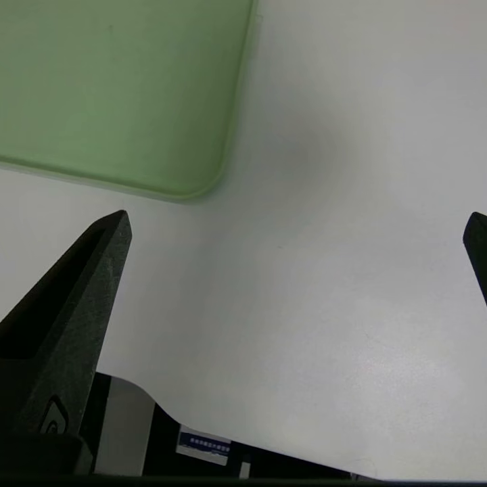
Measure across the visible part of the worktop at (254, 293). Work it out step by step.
True size ~ 29.3 cm
Edges: (254, 43), (254, 444)
Apparent size = 444 - 43 = 401 px
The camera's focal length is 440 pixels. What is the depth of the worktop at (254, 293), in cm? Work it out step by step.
Depth = focal length * true size / apparent size = 440 * 29.3 / 401 = 32.1 cm
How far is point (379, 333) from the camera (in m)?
0.31
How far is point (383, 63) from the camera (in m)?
0.30
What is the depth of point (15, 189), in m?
0.34
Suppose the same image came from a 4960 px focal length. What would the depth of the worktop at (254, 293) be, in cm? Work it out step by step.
Depth = focal length * true size / apparent size = 4960 * 29.3 / 401 = 362.4 cm
